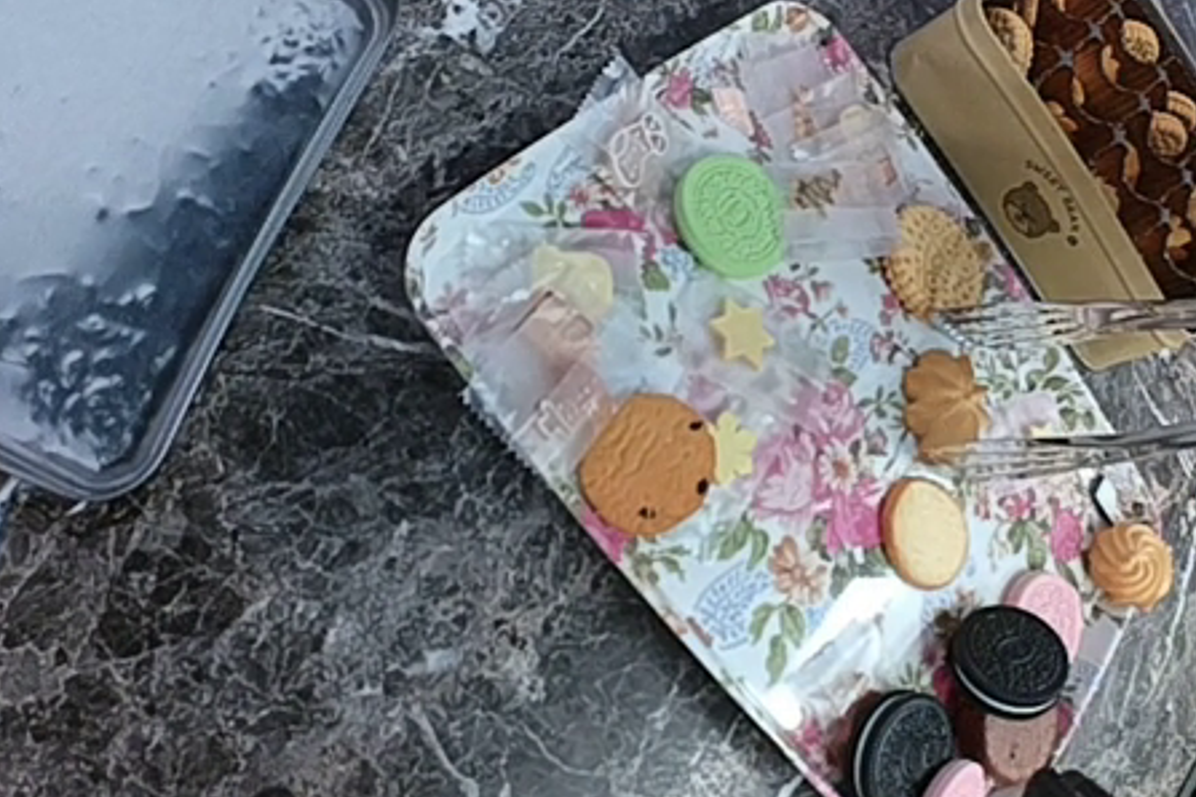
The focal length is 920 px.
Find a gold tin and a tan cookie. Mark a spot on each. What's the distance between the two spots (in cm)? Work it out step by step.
Gold tin: pixel (1042, 177), depth ≈ 35.8 cm
Tan cookie: pixel (651, 464), depth ≈ 27.0 cm
Difference in the image plane ≈ 19.5 cm
Depth difference = 35.8 − 27.0 = 8.8 cm
Distance = √(difference in the image plane² + depth difference²) = √(19.5² + 8.8²) = 21.4 cm
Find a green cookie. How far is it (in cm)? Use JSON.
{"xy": [726, 196], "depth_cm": 30.7}
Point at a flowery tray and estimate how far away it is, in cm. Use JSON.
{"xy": [774, 584], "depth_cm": 28.7}
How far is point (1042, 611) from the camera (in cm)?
33.4
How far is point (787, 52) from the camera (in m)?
0.342
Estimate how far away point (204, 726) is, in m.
0.203
